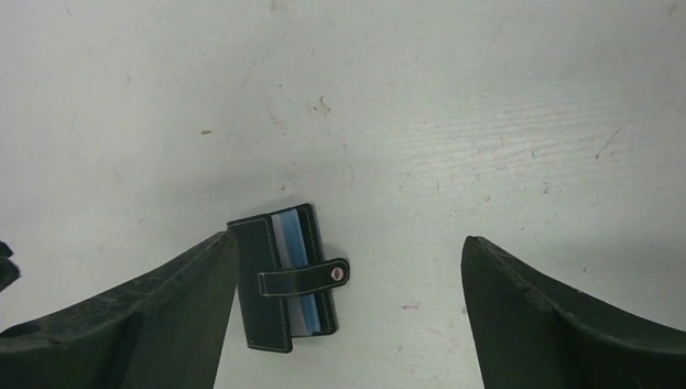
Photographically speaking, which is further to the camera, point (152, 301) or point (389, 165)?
point (389, 165)

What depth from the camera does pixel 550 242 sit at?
0.297 metres

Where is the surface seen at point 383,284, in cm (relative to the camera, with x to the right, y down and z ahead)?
(3.1, 6.7, 35.5)

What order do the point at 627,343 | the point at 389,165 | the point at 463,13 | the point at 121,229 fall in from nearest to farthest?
1. the point at 627,343
2. the point at 463,13
3. the point at 389,165
4. the point at 121,229

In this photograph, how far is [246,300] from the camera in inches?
15.14

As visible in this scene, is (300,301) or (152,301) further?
(300,301)

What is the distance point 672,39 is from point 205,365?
293mm

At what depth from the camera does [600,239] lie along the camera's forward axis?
0.927 ft

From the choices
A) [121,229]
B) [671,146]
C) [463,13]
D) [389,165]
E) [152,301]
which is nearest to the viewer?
[152,301]

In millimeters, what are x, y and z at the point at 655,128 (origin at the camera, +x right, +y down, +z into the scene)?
(180, -38, 266)

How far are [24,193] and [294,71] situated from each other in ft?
1.376

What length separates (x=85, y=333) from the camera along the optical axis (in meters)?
0.073

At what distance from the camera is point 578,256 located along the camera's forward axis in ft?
0.948

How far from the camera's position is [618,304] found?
10.98 inches

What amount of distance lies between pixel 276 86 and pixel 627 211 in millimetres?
274

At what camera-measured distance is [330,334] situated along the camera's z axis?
372 mm

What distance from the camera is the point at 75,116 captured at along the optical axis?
21.29 inches

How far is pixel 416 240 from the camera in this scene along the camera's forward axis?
342 millimetres

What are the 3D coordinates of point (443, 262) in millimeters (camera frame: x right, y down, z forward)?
(70, 47, 332)

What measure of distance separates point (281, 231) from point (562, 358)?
295 mm

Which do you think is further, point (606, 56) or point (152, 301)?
point (606, 56)

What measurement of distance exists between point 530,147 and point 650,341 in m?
0.252

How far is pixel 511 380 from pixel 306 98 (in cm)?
31.3
